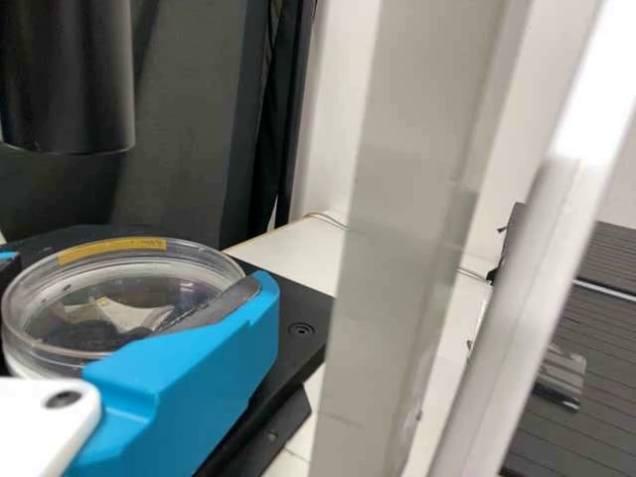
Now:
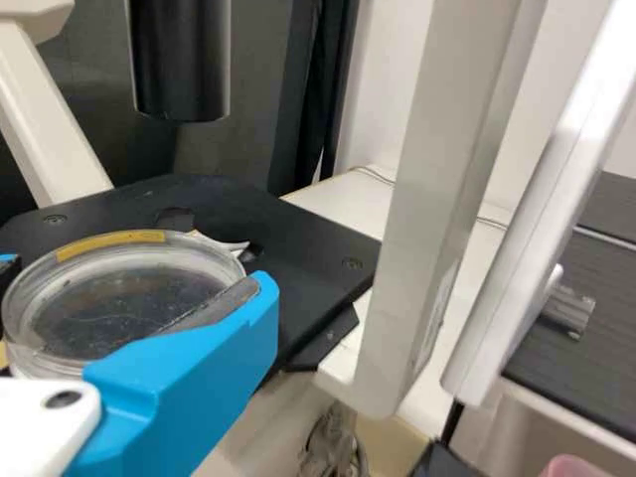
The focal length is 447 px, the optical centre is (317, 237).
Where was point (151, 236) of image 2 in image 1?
moved
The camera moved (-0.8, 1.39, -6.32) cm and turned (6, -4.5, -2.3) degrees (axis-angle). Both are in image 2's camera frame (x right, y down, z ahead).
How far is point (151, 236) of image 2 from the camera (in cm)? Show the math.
Match in image 1: it moved, so can't triangulate
Depth by eye ~ 15.6 cm
